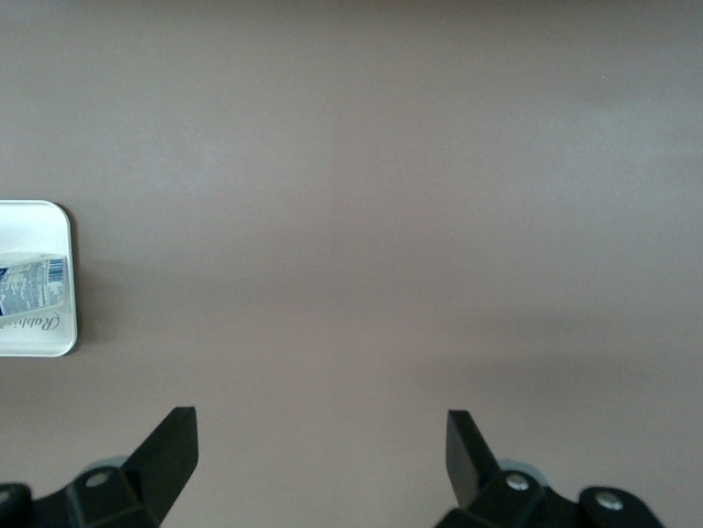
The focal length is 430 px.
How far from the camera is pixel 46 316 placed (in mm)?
592

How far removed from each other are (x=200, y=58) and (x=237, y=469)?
1.900 feet

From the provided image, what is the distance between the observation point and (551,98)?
55.4cm

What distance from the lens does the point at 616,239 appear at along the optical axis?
22.62 inches

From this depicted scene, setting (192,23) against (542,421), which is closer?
(192,23)

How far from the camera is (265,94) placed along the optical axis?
1.838 feet

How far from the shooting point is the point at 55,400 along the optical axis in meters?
0.619

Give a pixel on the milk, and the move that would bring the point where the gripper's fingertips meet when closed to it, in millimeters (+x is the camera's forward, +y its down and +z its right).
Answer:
(30, 285), offset (370, -35, -400)

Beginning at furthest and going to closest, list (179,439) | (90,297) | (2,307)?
(90,297) > (2,307) > (179,439)

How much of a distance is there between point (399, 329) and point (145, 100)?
46.3 centimetres

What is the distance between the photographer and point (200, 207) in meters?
0.581

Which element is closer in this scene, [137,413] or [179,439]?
[179,439]

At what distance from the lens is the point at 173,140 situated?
570 mm

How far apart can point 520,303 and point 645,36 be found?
0.378 meters

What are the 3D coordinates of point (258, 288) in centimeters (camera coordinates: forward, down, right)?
(59.3, 3.2, -13.3)

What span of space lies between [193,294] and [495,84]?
0.497m

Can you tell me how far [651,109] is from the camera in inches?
21.77

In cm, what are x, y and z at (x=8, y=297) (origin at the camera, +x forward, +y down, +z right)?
(50.8, 3.8, -41.7)
